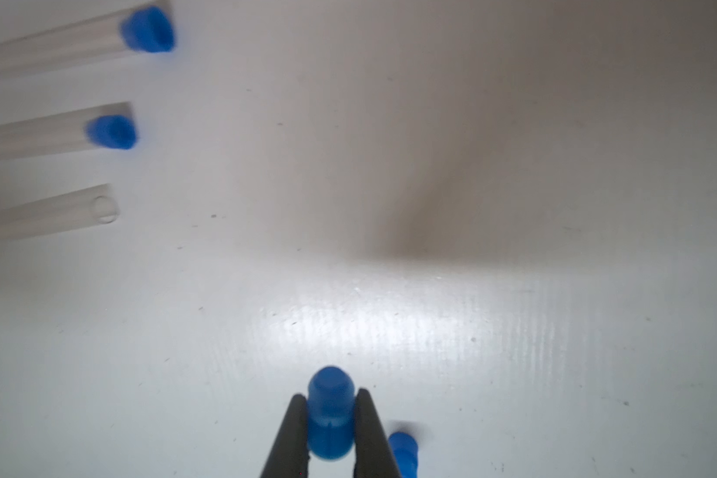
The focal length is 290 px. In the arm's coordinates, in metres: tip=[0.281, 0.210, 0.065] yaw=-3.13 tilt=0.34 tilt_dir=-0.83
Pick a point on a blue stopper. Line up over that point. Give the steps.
Blue stopper: pixel (146, 30)
Going straight down, the gripper lands at: (324, 410)
Error right in the picture ≈ -0.092 m
Error up in the picture ≈ 0.129 m
Picture right, in the arm's axes = (cos(yaw), sin(yaw)) = (cos(-3.13), sin(-3.13)) = (-1.000, -0.012)
Picture up, in the arm's axes = (-sin(yaw), cos(yaw)) = (0.012, -1.000)
Move = error right × picture right + error up × picture up = -0.092 × (-1.000, -0.012) + 0.129 × (0.012, -1.000) = (0.094, -0.128) m
Goal = tip + move = (0.281, 0.210) + (0.094, -0.128) = (0.375, 0.082) m
Length of the move = √(0.094² + (-0.128)²) = 0.159 m
Lined up to begin with (within 0.02 m)? 0.159 ≥ 0.02, so no
